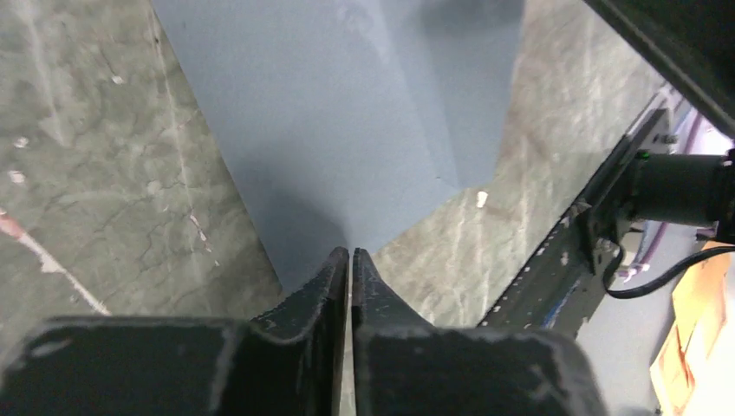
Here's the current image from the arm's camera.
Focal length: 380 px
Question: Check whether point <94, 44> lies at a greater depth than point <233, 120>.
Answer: No.

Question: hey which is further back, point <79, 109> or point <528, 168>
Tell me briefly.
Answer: Point <528, 168> is further.

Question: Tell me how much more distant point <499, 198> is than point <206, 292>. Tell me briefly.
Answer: Something like 10.4 centimeters.

